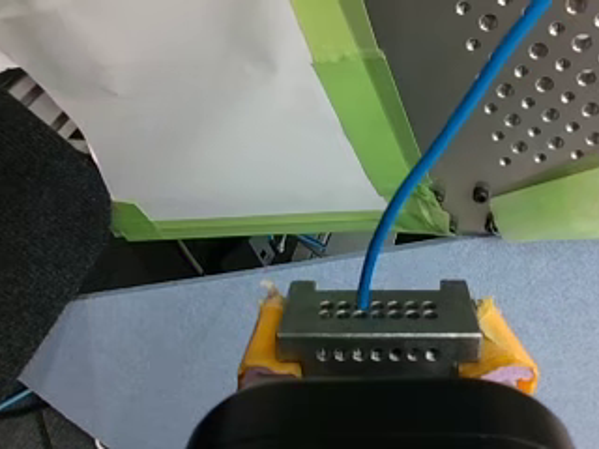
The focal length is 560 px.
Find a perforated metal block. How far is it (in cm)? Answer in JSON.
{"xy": [407, 339], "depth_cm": 11.1}
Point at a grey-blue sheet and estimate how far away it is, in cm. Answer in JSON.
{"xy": [131, 369], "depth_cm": 57.7}
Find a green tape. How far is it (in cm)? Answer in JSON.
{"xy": [573, 208], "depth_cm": 33.8}
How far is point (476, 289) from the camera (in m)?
0.432
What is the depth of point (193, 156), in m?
0.427
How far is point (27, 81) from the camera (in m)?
0.466
